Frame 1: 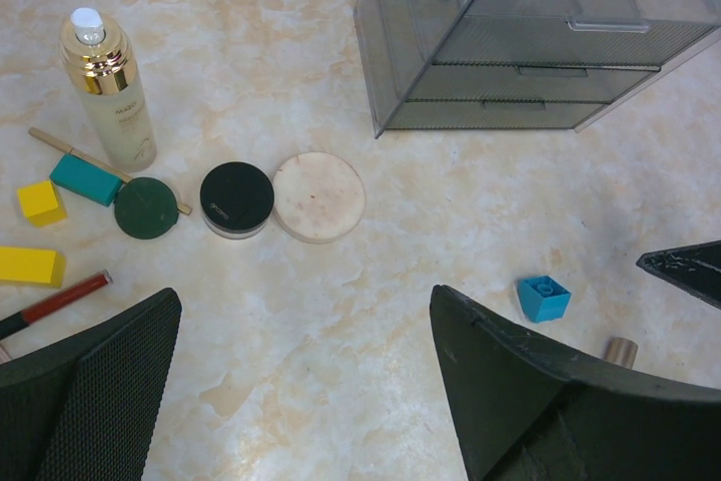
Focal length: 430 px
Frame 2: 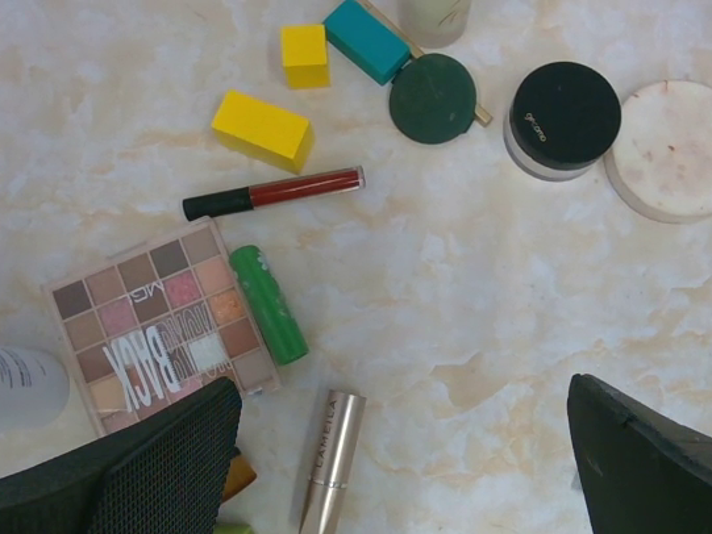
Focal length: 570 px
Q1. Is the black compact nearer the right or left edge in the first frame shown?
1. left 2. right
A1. 1

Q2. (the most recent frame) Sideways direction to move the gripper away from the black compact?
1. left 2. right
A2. 1

